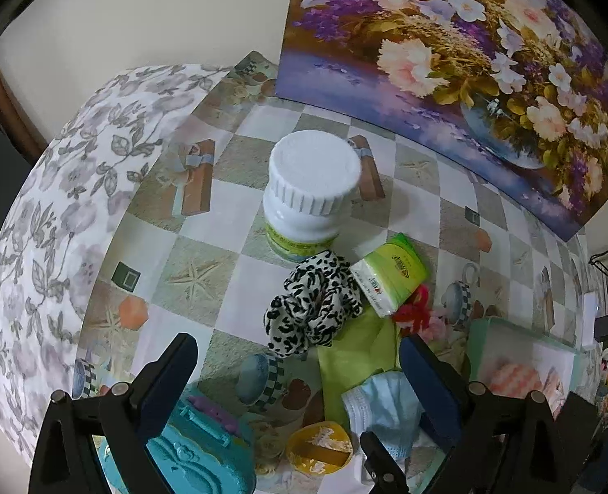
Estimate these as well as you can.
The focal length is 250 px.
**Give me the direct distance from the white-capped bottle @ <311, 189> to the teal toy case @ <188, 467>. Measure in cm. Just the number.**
15.3

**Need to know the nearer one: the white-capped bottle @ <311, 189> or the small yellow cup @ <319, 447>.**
white-capped bottle

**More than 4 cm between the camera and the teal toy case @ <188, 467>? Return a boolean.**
true

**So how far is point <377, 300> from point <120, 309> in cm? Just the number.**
21.7

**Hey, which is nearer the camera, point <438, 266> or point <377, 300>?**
point <377, 300>

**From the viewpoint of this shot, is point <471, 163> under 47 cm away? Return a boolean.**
true

